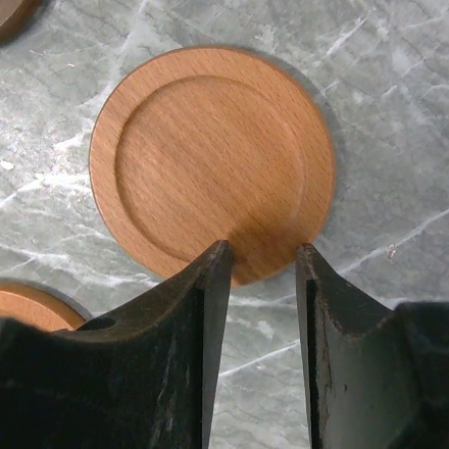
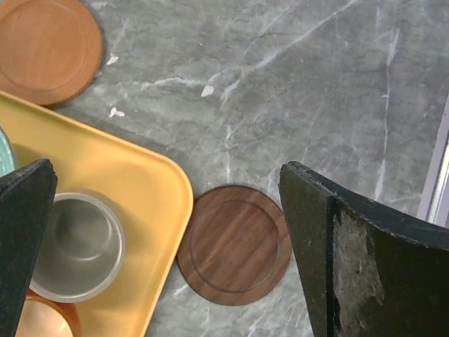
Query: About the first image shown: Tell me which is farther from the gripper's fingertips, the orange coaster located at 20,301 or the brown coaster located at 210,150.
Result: The orange coaster
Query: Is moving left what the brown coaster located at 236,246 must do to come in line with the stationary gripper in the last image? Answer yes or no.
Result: Yes
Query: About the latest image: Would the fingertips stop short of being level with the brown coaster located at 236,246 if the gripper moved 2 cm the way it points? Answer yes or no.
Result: Yes
